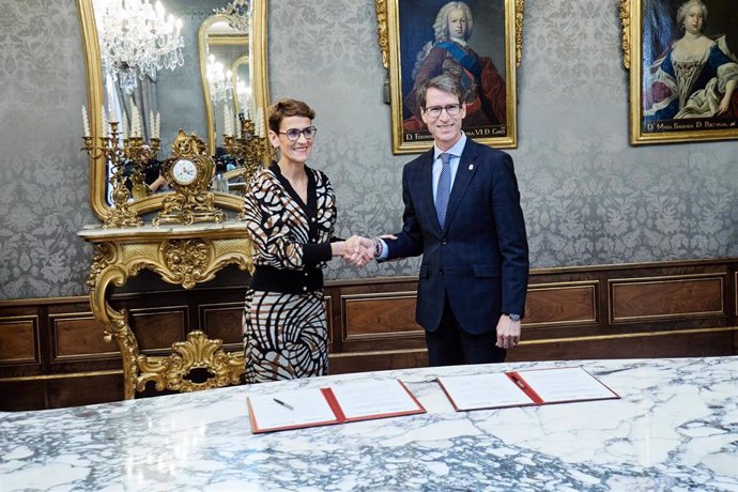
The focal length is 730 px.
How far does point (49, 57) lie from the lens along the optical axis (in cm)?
454

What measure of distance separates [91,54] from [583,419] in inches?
158

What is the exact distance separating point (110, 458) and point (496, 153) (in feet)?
6.40

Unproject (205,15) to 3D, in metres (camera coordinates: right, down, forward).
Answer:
(-1.03, -1.45, 4.62)

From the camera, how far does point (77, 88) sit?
4.57 meters

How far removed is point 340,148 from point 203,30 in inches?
44.6

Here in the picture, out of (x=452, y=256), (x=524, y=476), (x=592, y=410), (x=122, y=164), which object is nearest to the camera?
(x=524, y=476)

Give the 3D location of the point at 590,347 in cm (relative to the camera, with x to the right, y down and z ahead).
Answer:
(156, 71, 514)

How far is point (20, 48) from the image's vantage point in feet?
14.8

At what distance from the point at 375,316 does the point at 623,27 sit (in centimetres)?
257

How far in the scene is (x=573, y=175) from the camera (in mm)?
5031

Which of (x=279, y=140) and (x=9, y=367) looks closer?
(x=279, y=140)

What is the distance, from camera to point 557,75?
497 cm

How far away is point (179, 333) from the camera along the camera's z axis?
15.6ft

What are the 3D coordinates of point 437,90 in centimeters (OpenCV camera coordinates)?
(26, -58, 273)

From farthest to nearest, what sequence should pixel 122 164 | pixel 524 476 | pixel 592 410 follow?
pixel 122 164
pixel 592 410
pixel 524 476

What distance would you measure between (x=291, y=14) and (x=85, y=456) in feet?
12.5

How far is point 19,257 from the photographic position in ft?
15.1

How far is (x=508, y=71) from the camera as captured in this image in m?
4.88

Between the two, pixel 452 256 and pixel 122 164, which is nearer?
pixel 452 256

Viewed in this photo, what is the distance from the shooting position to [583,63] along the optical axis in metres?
4.98

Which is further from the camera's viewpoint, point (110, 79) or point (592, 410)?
point (110, 79)

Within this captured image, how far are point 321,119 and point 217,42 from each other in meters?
0.81
